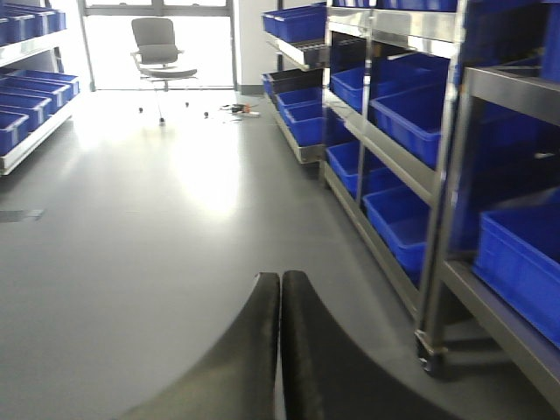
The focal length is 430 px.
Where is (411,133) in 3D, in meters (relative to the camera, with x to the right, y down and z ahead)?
(0.414, -0.202, 1.369)

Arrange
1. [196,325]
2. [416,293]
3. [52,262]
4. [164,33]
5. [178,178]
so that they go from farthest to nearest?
[164,33], [178,178], [52,262], [196,325], [416,293]

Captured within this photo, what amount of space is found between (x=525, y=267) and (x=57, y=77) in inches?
162.26

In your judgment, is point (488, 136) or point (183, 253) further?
point (183, 253)

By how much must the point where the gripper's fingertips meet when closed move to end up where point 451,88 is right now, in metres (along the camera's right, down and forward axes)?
(0.421, -0.297, 0.951)

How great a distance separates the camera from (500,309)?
3.244 ft

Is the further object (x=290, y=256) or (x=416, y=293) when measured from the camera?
(x=290, y=256)

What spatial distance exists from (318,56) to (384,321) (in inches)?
59.88

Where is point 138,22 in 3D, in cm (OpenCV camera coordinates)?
(-133.5, -165.6, 411.6)

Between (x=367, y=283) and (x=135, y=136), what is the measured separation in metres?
2.556

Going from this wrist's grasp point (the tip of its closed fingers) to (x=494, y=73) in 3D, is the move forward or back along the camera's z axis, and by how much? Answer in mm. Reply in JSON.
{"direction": "forward", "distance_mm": 806}

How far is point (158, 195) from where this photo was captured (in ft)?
8.330

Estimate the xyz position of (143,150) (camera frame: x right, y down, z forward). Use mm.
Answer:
(-1036, -361, 3306)

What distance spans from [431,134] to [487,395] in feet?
2.502

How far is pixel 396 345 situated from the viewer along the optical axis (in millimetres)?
1434

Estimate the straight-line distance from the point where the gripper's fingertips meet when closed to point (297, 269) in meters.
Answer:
1.738

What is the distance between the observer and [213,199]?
2.491 meters

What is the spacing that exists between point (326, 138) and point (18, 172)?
2.008 m

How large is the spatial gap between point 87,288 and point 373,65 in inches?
56.28

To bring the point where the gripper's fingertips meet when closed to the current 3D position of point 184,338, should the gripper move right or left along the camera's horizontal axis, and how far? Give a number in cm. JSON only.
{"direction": "left", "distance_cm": 32.2}

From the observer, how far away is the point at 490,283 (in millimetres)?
1050

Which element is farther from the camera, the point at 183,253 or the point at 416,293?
the point at 183,253

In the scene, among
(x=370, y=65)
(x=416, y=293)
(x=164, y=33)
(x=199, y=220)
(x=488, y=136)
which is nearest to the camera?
(x=488, y=136)

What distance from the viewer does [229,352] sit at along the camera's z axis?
7.8cm

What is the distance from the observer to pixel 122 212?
92.18 inches

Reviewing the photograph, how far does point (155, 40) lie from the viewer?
426.9 cm

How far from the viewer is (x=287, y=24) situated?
2794 mm
